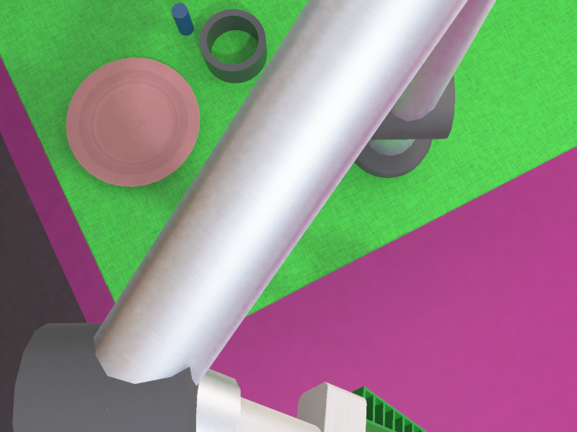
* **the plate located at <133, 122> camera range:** 97.7 cm
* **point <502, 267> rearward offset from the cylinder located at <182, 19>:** 81.6 cm
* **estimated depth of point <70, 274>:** 177.4 cm
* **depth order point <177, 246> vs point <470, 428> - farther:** point <470, 428>
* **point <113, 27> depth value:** 100.6 cm
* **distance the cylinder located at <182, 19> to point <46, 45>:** 22.7 cm
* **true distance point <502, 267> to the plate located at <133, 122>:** 116.9 cm
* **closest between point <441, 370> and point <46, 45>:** point <46, 45>
